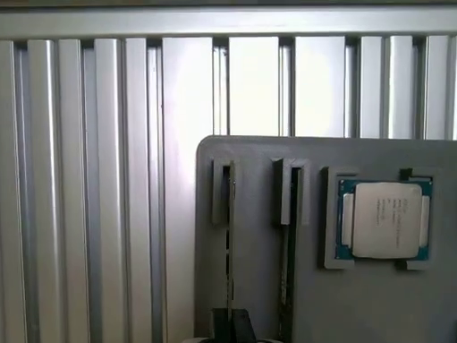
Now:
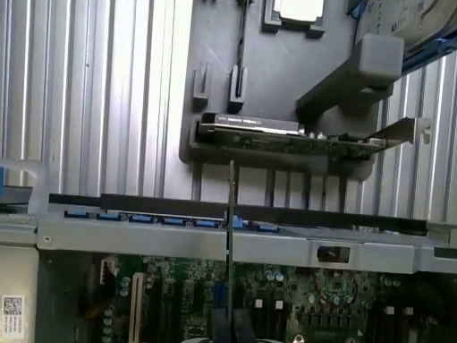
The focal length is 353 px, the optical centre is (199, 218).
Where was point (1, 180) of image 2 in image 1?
out of view
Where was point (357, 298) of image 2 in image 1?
out of view
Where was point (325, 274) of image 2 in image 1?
out of view
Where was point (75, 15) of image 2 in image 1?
[3, 266]
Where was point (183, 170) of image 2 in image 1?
out of view
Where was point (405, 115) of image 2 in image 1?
out of view
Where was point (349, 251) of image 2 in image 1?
out of view
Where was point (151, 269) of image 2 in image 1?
out of view
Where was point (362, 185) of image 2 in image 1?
out of view
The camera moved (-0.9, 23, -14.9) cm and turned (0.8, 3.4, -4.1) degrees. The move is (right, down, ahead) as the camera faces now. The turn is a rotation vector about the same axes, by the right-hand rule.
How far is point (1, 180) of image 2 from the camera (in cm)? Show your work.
Same point in image 1: out of view, so can't triangulate
Depth ~ 20.8 cm
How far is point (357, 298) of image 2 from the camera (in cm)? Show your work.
Same point in image 1: out of view, so can't triangulate
Depth ~ 36.9 cm
